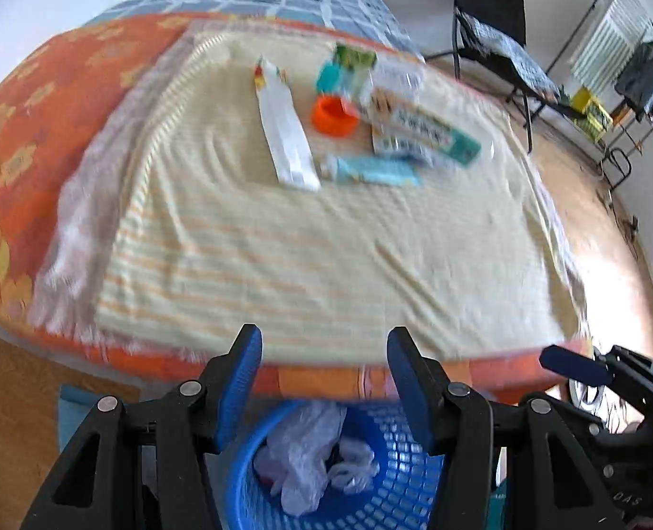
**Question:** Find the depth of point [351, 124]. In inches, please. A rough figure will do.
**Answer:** 11 inches

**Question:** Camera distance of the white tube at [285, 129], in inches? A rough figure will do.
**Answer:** 10 inches

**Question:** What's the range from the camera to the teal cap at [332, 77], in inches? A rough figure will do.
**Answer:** 9 inches

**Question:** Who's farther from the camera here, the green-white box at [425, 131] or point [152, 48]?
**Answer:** point [152, 48]

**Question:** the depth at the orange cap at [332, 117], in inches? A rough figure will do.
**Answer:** 10 inches

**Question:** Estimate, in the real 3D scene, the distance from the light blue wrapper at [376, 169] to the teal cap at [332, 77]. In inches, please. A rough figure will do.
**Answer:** 4 inches

